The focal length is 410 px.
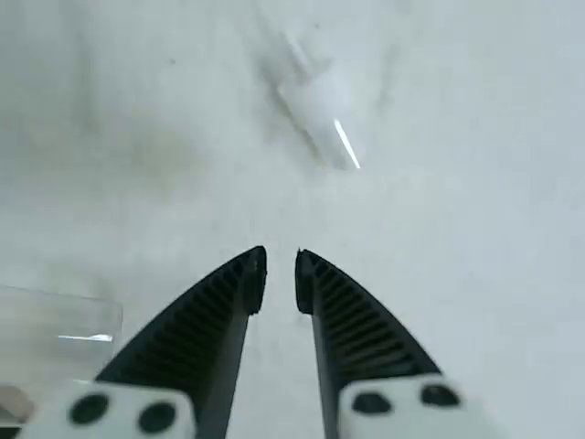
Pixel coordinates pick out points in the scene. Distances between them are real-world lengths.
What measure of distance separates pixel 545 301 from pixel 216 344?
9.20 inches

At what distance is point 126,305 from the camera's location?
166mm

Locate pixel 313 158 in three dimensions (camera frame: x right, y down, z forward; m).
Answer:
(0.006, -0.027, 0.179)

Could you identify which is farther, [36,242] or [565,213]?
[565,213]

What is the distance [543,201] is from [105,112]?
0.225 m

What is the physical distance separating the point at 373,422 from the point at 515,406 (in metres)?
0.247

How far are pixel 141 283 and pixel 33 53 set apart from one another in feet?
0.292

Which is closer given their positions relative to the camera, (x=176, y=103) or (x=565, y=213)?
(x=176, y=103)

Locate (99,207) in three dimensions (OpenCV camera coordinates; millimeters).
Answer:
(-76, -5, 155)

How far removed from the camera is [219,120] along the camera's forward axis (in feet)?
0.530

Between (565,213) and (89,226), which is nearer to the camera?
(89,226)

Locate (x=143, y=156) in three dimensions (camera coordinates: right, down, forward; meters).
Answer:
(-0.059, -0.024, 0.156)

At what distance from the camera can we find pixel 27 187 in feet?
0.475

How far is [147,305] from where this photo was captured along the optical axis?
0.169 meters

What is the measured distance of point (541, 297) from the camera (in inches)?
9.90

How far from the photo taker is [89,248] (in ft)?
0.515

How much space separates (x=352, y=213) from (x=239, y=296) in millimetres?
93

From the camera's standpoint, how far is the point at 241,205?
0.172 meters

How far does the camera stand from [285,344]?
196mm

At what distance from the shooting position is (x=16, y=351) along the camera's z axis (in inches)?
6.41

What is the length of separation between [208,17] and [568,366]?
300 mm
